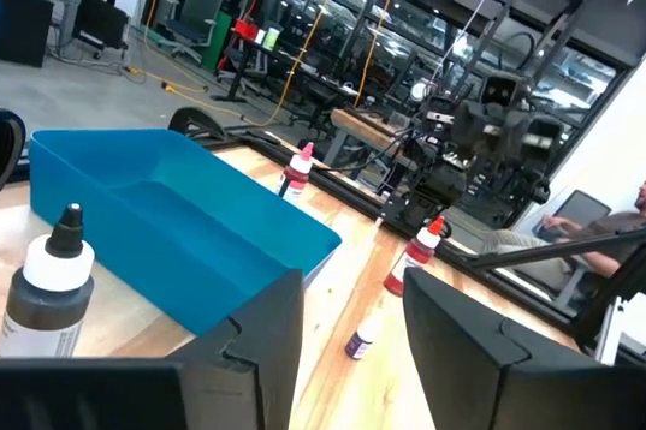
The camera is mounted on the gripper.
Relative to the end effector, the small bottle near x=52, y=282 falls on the left.
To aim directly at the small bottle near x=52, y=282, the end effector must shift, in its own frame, down.
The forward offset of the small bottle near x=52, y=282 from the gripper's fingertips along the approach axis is 2.3in.
